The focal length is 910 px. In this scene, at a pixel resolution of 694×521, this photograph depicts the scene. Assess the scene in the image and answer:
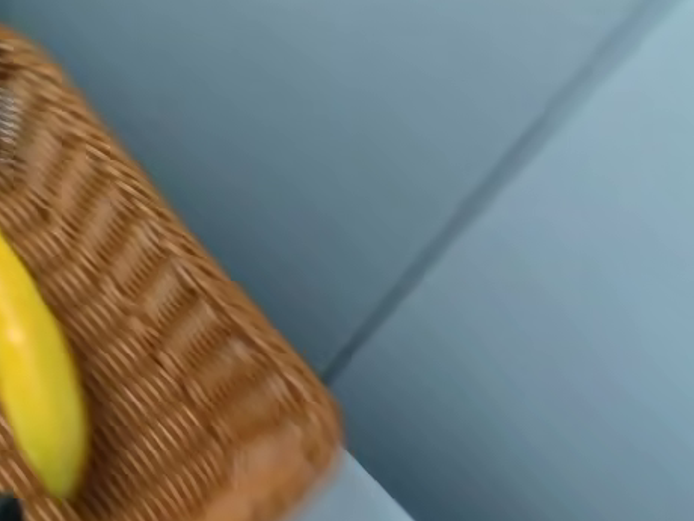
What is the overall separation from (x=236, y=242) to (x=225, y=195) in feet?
0.127

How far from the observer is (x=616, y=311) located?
453 millimetres

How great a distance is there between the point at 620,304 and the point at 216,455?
8.33 inches

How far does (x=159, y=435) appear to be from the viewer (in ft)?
1.441

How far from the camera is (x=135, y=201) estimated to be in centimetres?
44.3

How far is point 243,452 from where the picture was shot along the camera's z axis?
440mm

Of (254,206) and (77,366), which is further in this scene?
(254,206)

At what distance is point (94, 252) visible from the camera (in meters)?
0.468

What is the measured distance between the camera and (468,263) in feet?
1.677

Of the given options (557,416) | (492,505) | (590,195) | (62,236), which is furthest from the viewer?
(492,505)

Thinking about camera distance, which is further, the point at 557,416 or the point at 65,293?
the point at 557,416

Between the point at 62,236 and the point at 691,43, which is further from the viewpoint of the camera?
the point at 62,236

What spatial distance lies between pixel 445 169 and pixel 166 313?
0.165m

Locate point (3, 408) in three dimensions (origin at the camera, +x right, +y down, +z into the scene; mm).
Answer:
(-161, 69, 427)

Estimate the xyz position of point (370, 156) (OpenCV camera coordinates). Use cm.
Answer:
(1.3, -6.0, 52.4)

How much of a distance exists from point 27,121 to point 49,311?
0.368ft

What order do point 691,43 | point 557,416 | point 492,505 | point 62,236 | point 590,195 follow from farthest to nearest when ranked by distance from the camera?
point 492,505, point 557,416, point 62,236, point 590,195, point 691,43

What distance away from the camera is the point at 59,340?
40.7 cm

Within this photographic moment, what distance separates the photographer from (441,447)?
0.616 m

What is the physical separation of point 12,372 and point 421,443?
1.047ft

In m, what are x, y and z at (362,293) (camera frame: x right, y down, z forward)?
(0.010, 0.022, 0.591)

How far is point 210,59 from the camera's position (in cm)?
58.6

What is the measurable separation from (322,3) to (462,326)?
201mm
